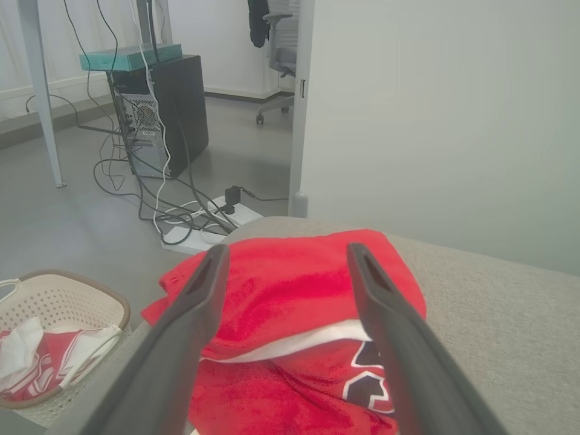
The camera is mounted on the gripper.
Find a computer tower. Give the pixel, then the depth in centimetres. (172,114), 124 cm
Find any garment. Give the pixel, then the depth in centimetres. (287,290), 22 cm
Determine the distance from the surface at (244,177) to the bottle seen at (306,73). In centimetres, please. This photo doesn't show any bottle.
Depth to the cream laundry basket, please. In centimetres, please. roughly 61 cm
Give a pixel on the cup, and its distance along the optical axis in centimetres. I'd need a view that shows the cup, and this one doesn't.
